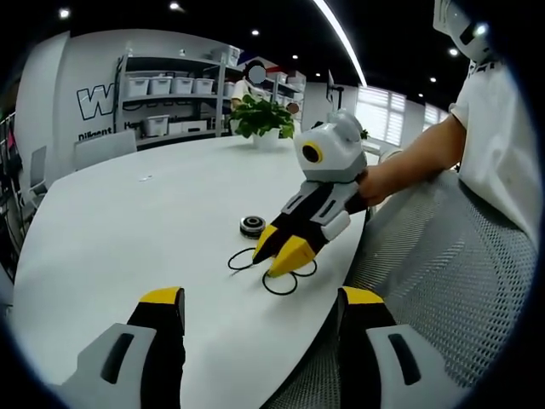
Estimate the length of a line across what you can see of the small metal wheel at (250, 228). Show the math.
True size ~ 3.8 cm
Endpoints: (249, 237), (254, 215)
Size in the image = sqrt((254 - 249)**2 + (237 - 215)**2) = 23 px
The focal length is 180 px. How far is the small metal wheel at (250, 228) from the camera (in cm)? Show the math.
Distance from the camera = focal length * true size / size in the image = 180 * 3.8 / 23 = 29.7 cm
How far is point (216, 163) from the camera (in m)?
0.652
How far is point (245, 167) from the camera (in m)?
0.629
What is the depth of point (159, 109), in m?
2.010
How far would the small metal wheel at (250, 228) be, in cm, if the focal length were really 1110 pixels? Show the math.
Distance from the camera = focal length * true size / size in the image = 1110 * 3.8 / 23 = 183.4 cm
